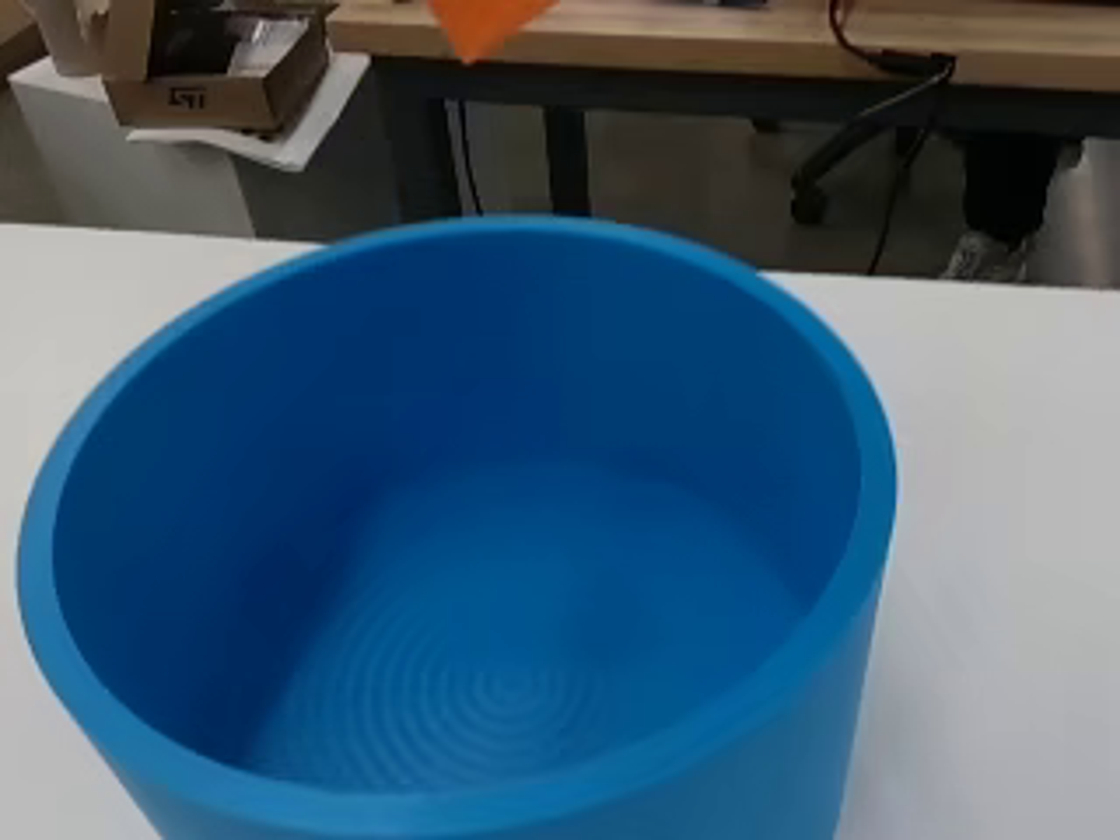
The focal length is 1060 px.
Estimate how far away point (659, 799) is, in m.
0.157
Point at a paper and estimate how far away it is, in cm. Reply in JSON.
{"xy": [285, 152], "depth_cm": 124.3}
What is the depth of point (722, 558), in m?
0.287
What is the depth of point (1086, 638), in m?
0.284
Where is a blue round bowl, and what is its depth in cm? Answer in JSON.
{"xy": [474, 530], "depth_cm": 31.0}
